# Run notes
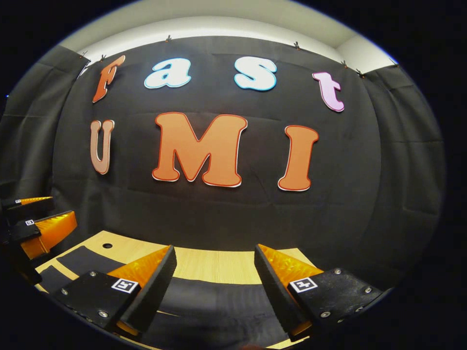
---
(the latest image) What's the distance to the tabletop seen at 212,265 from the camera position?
21.3 in
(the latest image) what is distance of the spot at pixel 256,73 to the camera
20.8 in
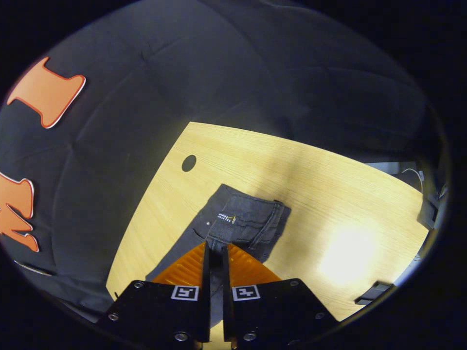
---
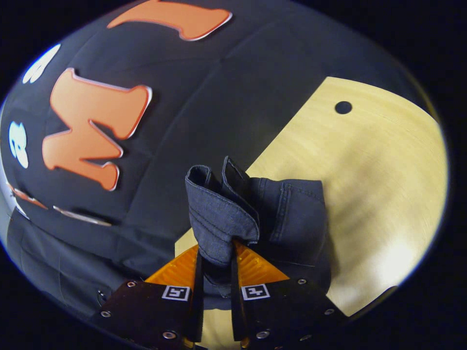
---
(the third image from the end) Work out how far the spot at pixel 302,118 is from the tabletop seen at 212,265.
30.9 in
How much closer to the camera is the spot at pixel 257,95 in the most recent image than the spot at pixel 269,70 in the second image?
2.8 in
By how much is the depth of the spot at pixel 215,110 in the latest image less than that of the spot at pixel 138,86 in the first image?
7.1 in
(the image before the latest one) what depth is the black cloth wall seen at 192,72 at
14.9 in
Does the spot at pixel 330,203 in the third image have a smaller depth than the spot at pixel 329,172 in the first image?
yep
